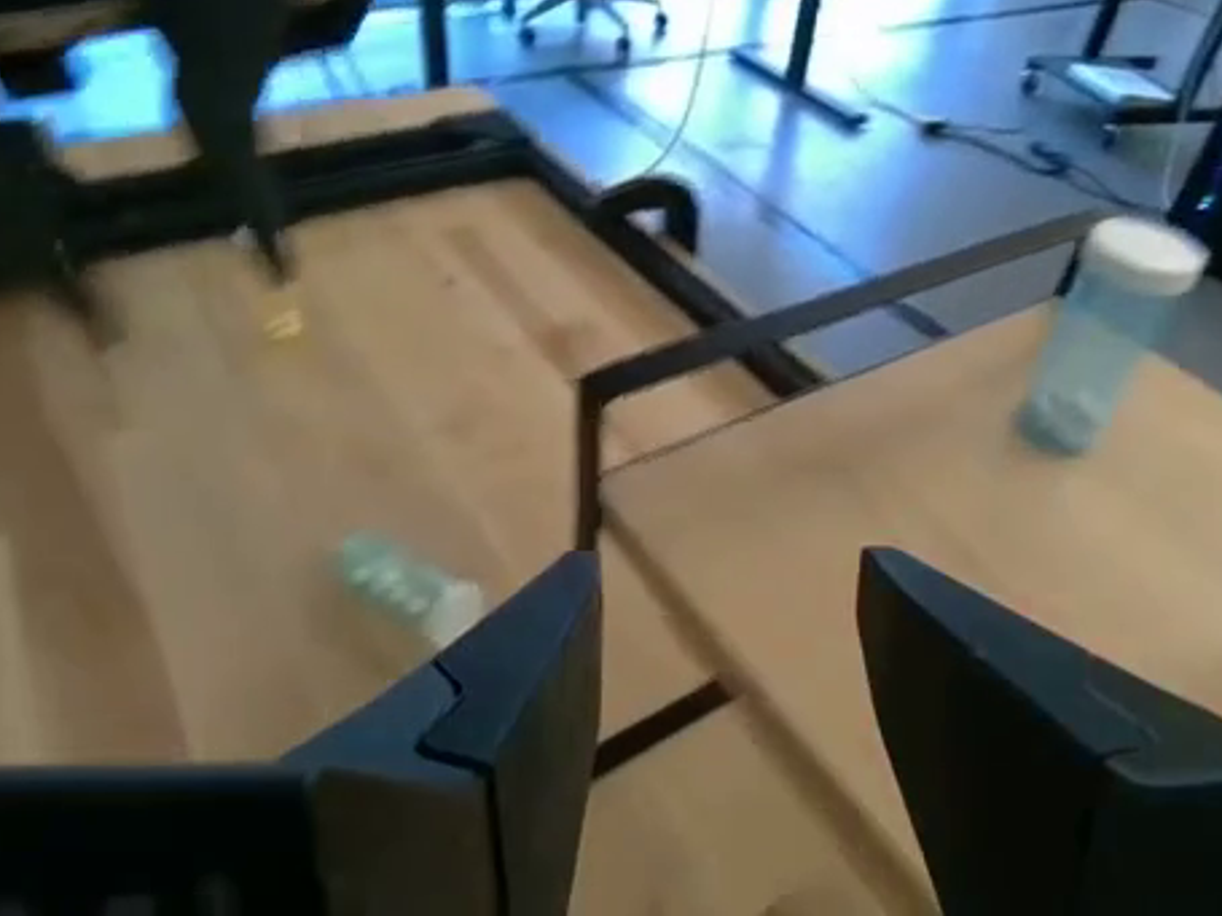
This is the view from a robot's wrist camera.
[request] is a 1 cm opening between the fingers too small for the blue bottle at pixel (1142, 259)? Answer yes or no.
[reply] Yes
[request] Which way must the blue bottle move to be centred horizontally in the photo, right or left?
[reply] Left
